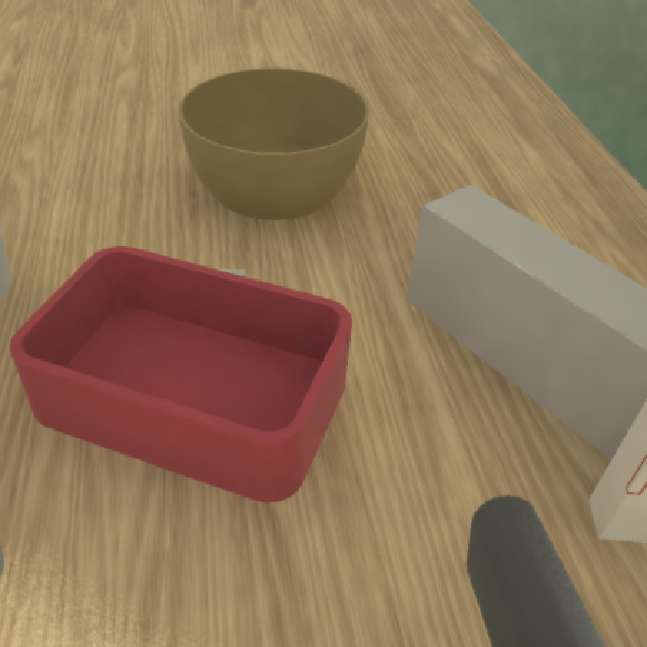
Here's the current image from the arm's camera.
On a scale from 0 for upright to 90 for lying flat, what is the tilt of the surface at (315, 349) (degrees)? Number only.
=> 1
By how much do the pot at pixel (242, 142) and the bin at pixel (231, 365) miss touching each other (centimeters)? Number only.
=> 8.4
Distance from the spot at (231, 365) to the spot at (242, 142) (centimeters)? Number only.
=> 21.0
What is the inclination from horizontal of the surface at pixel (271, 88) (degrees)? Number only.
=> 85
